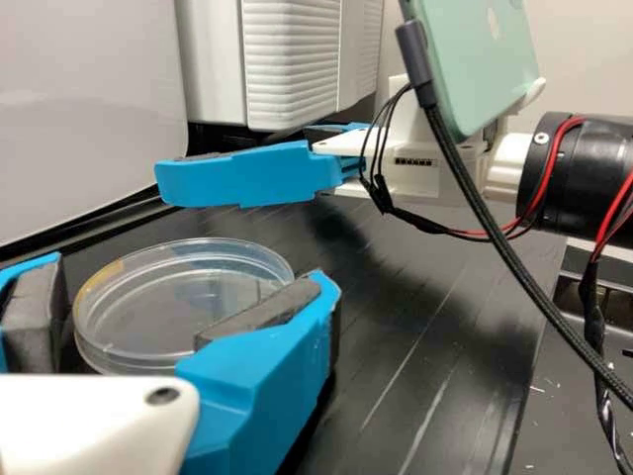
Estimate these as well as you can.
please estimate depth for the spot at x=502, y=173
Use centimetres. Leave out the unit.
20.1
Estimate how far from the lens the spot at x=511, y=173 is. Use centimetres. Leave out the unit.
19.9
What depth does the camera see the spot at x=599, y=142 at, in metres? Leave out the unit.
0.184
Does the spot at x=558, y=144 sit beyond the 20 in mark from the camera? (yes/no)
No
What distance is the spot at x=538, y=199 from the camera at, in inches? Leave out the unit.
7.6
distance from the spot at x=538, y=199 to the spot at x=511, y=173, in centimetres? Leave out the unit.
1.6
